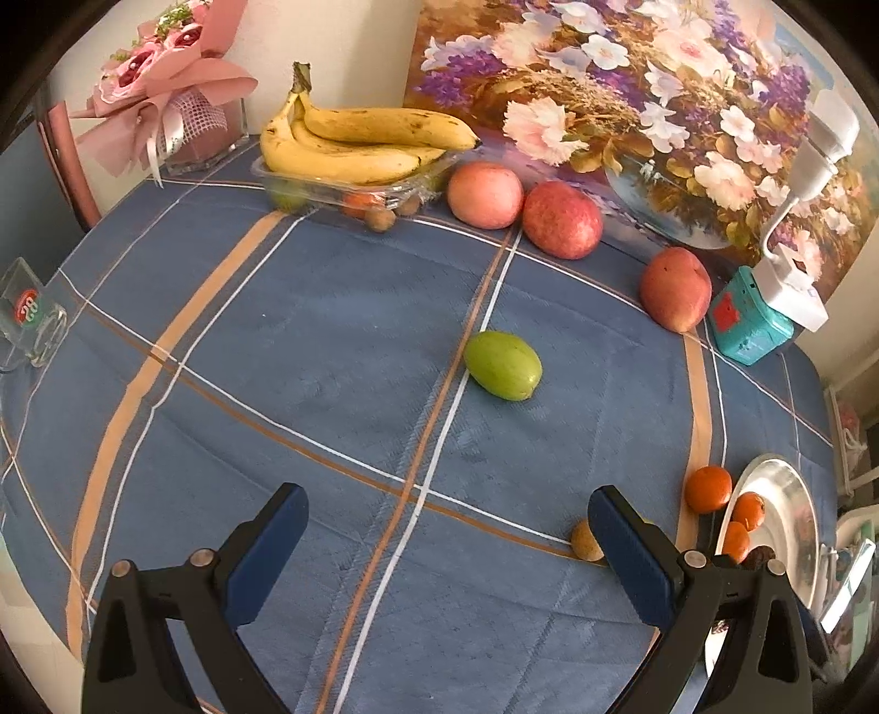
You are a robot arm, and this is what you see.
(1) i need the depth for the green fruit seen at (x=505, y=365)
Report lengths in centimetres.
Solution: The camera is 19.5cm from the green fruit seen at (x=505, y=365).
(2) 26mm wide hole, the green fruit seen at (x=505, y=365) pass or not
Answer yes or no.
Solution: no
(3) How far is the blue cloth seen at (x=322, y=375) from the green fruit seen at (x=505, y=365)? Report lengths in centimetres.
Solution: It's about 11.5cm.
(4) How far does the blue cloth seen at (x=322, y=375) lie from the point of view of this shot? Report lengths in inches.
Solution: Maybe 8.1in.
